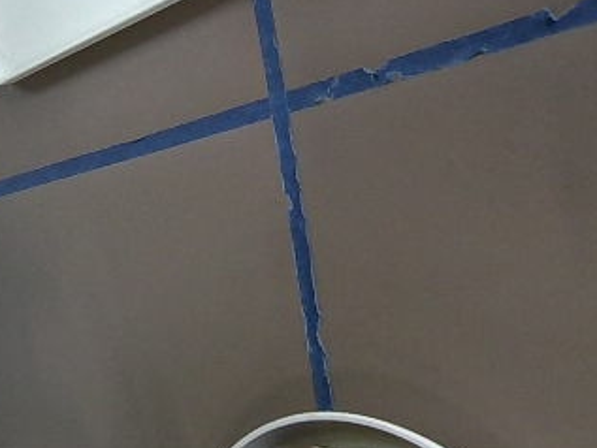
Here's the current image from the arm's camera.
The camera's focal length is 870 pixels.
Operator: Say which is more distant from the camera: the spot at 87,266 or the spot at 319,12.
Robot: the spot at 87,266
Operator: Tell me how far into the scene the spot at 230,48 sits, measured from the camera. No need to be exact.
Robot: 16 inches
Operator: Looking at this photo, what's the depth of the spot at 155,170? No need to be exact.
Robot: 17 inches
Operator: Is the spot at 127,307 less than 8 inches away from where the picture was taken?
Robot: no
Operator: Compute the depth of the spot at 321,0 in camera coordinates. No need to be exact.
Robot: 15 inches
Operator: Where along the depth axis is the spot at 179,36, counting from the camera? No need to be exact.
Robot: 17 inches
